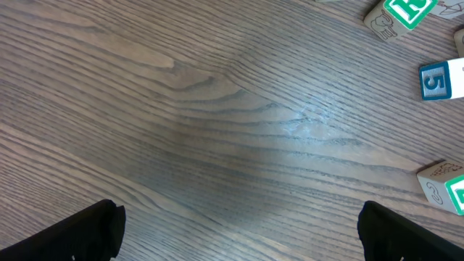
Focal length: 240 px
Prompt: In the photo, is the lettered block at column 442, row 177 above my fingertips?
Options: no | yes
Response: yes

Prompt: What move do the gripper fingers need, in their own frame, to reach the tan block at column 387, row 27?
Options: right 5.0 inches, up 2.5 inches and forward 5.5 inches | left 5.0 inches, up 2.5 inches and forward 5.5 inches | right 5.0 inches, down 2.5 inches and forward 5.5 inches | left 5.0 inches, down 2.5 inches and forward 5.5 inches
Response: right 5.0 inches, up 2.5 inches and forward 5.5 inches

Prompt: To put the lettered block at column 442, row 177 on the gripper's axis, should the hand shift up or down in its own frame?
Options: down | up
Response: down

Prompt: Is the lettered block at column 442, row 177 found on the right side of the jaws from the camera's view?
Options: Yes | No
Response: Yes

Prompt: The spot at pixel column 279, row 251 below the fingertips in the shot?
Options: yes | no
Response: yes

